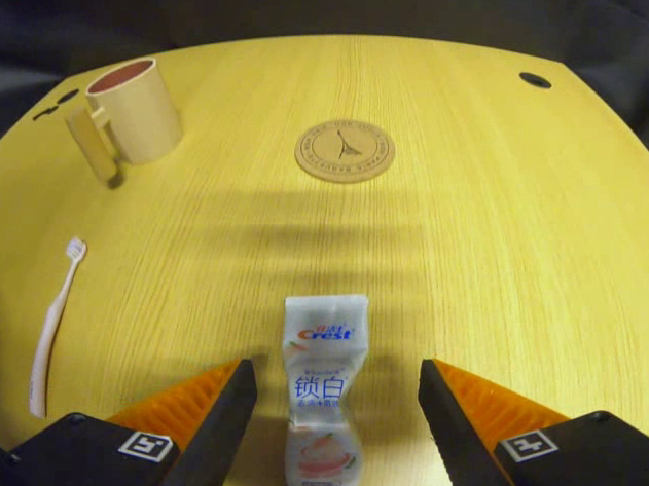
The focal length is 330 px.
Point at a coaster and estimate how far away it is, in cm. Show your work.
Location: (346, 147)
Edges: (295, 151), (394, 151)
Size in the image = 394 - 295 = 99 px
Real size ≈ 9.0 cm
Distance from the camera = focal length * real size / size in the image = 330 * 9.0 / 99 = 30.0 cm
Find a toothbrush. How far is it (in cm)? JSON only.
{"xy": [75, 250], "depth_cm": 22.5}
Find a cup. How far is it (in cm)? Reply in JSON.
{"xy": [125, 126], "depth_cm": 26.0}
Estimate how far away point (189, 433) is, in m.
0.08
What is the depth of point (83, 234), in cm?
24.5
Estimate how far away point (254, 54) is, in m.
0.46
